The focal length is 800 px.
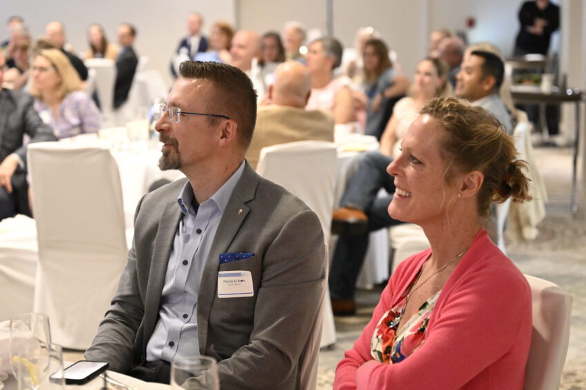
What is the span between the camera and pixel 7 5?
14.3m

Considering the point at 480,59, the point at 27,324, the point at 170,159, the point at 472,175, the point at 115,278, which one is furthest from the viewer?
the point at 480,59

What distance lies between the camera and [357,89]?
7879 millimetres

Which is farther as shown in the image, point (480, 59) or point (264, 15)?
point (264, 15)

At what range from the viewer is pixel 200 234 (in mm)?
2132

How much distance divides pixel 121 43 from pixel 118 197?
8708mm

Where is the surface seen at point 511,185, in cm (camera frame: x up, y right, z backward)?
(2, 45, -167)

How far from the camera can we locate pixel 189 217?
2.17 metres

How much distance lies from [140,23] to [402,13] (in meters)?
4.72

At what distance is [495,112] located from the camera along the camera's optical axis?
4.67 meters

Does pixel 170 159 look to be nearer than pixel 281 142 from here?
Yes

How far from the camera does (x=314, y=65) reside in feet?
20.8

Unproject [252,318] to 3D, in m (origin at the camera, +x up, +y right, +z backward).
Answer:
(-0.31, -0.10, -2.00)

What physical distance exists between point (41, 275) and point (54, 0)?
453 inches

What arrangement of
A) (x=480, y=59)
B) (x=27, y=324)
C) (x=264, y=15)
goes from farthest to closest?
1. (x=264, y=15)
2. (x=480, y=59)
3. (x=27, y=324)

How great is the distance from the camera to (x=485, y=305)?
1506 mm

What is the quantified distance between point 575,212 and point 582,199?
9.4 inches

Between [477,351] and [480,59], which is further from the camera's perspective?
[480,59]

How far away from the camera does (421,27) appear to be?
14227mm

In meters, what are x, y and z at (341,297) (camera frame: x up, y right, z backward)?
(-0.59, 0.27, -4.59)

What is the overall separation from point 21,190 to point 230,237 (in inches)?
138

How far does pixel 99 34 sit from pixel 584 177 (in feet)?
26.6

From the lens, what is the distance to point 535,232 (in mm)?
4611
